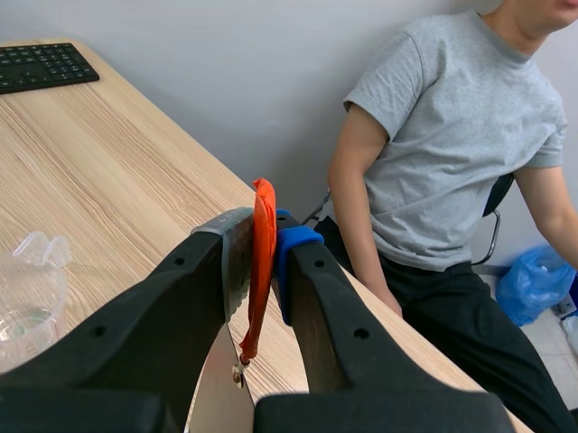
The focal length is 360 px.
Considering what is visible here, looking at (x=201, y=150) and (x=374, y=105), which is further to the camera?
(x=374, y=105)

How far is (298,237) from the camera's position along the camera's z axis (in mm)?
102

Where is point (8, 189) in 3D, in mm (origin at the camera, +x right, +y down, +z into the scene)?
(-382, -33, 466)

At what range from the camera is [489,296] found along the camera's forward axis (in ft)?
2.61

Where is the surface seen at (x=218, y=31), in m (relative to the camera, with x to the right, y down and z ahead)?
(-0.167, -0.402, 0.766)

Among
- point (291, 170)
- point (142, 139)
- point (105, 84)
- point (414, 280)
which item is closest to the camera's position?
point (142, 139)

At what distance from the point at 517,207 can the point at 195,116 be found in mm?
1184

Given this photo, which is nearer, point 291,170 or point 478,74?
point 478,74

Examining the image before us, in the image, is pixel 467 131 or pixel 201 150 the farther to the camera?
pixel 467 131

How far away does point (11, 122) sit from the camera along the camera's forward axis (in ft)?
1.78

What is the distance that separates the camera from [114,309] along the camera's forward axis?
68mm

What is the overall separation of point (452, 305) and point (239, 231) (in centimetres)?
78.1

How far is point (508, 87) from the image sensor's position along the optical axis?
700 mm

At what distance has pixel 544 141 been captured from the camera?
2.509ft

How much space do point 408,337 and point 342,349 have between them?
501mm

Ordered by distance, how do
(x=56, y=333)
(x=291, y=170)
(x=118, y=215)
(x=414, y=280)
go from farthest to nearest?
(x=291, y=170)
(x=414, y=280)
(x=118, y=215)
(x=56, y=333)

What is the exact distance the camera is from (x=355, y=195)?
0.77 meters

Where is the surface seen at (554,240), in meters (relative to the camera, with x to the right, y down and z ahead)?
(0.625, 0.062, 0.840)

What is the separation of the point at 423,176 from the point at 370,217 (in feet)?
0.47

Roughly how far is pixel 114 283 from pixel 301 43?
653 mm

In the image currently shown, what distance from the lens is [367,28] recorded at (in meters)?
0.80

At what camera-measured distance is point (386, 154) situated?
777 mm

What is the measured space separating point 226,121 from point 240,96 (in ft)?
0.27
